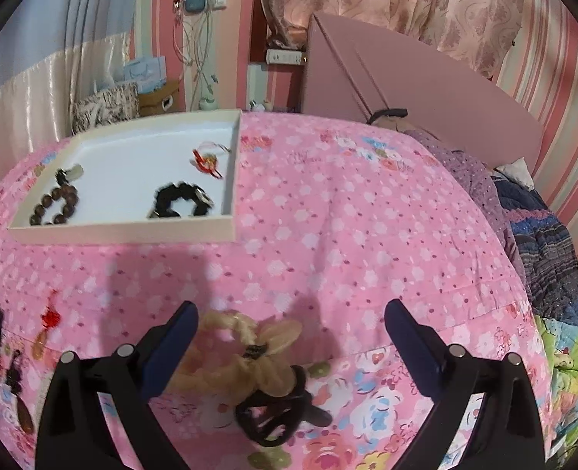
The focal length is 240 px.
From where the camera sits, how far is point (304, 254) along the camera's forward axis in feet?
0.68

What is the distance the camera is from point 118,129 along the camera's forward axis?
302mm

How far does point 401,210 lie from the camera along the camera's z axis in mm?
257

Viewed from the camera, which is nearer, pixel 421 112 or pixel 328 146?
pixel 328 146

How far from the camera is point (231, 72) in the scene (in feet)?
2.70

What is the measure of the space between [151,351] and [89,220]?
238 mm

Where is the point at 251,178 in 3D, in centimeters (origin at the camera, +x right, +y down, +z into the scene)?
(-4.4, -6.6, 27.2)

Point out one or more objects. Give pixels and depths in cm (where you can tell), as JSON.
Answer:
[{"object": "red charm", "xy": [209, 161], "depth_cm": 27.7}, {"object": "black clip", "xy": [274, 415]}, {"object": "blond hair tie", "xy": [247, 350]}, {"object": "black scrunchie", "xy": [182, 202], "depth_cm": 23.5}]

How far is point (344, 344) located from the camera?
158mm

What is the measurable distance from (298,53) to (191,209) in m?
0.90

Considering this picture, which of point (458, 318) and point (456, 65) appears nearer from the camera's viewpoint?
point (458, 318)

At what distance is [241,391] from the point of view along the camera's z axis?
10.1 cm

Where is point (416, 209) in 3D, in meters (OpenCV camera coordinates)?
(0.159, -0.032, 0.265)

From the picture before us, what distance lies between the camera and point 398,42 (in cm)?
67.4

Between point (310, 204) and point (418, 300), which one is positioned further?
point (310, 204)

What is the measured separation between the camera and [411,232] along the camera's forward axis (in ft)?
0.78

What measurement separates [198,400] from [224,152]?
0.29 meters

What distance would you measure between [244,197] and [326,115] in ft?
2.62
